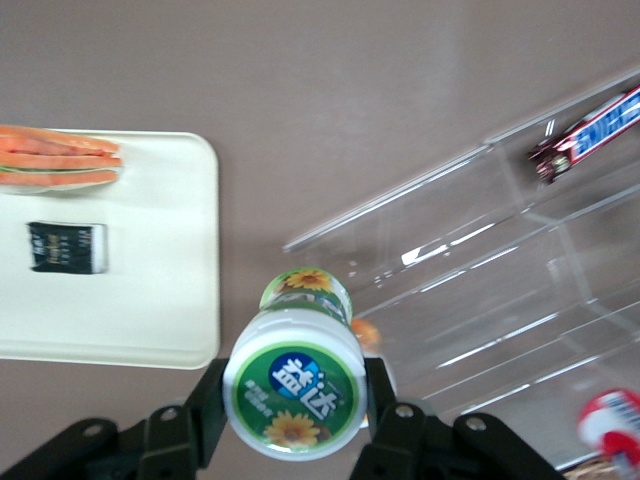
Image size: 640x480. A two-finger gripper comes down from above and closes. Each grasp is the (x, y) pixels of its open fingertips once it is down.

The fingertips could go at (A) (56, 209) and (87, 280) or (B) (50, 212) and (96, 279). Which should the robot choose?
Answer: B

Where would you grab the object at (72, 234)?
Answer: [[74, 213], [76, 277]]

